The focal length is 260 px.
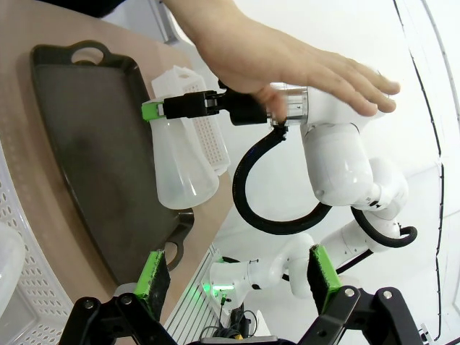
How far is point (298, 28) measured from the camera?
1323 millimetres

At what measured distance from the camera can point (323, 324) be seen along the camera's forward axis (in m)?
0.074

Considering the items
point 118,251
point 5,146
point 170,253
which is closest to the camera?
point 5,146

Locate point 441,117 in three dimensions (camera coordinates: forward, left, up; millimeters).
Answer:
(1227, -1314, 347)

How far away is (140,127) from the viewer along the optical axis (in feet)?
1.683

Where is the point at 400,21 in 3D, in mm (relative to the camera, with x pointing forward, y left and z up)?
(1133, -1007, 899)

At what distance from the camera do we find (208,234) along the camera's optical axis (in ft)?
2.286

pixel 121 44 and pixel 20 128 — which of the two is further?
pixel 121 44

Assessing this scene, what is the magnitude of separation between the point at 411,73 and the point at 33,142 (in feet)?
5.649

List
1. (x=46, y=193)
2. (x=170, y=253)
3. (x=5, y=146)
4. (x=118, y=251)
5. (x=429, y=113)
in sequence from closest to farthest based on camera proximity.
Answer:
1. (x=5, y=146)
2. (x=46, y=193)
3. (x=118, y=251)
4. (x=170, y=253)
5. (x=429, y=113)

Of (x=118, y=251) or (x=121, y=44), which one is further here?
(x=121, y=44)

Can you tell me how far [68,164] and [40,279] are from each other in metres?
0.177

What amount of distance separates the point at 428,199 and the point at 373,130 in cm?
61.4

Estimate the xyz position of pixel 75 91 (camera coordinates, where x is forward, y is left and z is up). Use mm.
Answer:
(350, 242, 127)

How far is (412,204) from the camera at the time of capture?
1.401m

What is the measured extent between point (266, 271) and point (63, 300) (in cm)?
83.6

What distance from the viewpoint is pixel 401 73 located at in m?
1.237

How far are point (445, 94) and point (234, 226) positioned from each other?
5.689 feet

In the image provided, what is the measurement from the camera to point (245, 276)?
94.2cm

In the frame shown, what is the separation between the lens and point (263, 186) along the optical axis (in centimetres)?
174.4

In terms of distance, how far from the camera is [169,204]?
39.0 cm

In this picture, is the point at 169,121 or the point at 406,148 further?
the point at 406,148

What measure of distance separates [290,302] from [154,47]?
173.4 cm
